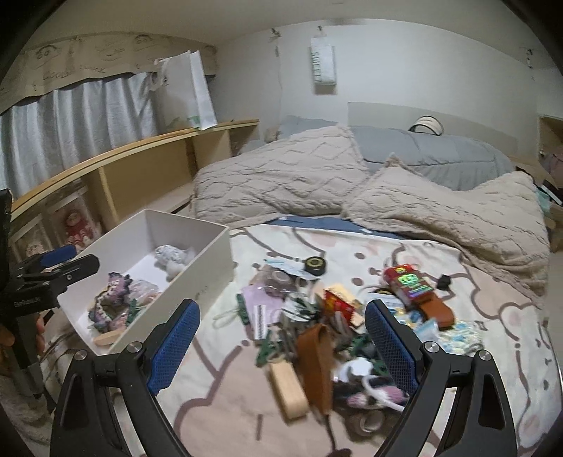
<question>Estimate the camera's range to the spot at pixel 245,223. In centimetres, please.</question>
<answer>about 62.2 cm</answer>
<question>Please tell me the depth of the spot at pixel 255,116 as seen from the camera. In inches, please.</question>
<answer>about 48.2 in</answer>
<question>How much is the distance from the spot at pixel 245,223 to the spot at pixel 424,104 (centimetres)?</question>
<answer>about 114.2 cm</answer>
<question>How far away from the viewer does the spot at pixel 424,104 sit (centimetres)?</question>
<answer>about 82.2 cm</answer>
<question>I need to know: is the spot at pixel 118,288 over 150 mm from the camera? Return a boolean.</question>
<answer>true</answer>
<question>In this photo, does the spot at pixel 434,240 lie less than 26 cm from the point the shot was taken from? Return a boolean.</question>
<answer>false</answer>
